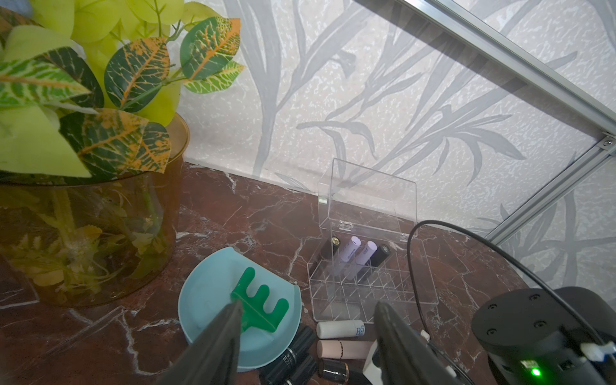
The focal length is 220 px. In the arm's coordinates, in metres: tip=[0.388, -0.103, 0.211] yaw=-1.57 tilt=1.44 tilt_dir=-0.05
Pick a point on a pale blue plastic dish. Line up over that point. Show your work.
Pale blue plastic dish: at (206, 300)
Spot straight below the gripper: below the image
Error right in the image: about -0.060 m
Error up in the image: about 0.100 m
Image right, in the arm's axes = (cos(yaw), sin(yaw)) = (cos(-1.57), sin(-1.57)) = (0.001, -1.000)
Image up, in the arm's axes = (-sin(yaw), cos(yaw)) = (1.000, 0.001)
Move = error right * image right + error up * image up = -0.060 * (0.001, -1.000) + 0.100 * (1.000, 0.001) = (0.100, 0.060) m
Goal = tip + move = (0.388, -0.103) + (0.100, 0.060) = (0.488, -0.043) m
Length of the move = sqrt(0.100^2 + 0.060^2) = 0.117 m
Already lined up (within 0.02 m)? 0.117 >= 0.02, so no
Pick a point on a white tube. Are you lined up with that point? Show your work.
White tube: at (340, 329)
Spot straight below the gripper: below the image
Error right in the image: about 0.118 m
Error up in the image: about 0.091 m
Image right, in the arm's axes = (cos(yaw), sin(yaw)) = (cos(-1.57), sin(-1.57)) = (0.001, -1.000)
Image up, in the arm's axes = (-sin(yaw), cos(yaw)) = (1.000, 0.001)
Move = error right * image right + error up * image up = 0.118 * (0.001, -1.000) + 0.091 * (1.000, 0.001) = (0.091, -0.118) m
Goal = tip + move = (0.388, -0.103) + (0.091, -0.118) = (0.479, -0.221) m
Length of the move = sqrt(0.091^2 + (-0.118)^2) = 0.149 m
Lined up (within 0.02 m)? 0.149 >= 0.02, so no
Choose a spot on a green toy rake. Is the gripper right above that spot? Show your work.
Green toy rake: at (257, 311)
Spot straight below the gripper: below the image
Error right in the image: about 0.005 m
Error up in the image: about 0.093 m
Image right, in the arm's axes = (cos(yaw), sin(yaw)) = (cos(-1.57), sin(-1.57)) = (0.001, -1.000)
Image up, in the arm's axes = (-sin(yaw), cos(yaw)) = (1.000, 0.001)
Move = error right * image right + error up * image up = 0.005 * (0.001, -1.000) + 0.093 * (1.000, 0.001) = (0.093, -0.005) m
Goal = tip + move = (0.388, -0.103) + (0.093, -0.005) = (0.481, -0.108) m
Length of the move = sqrt(0.093^2 + (-0.005)^2) = 0.093 m
Lined up (within 0.02 m)? 0.093 >= 0.02, so no
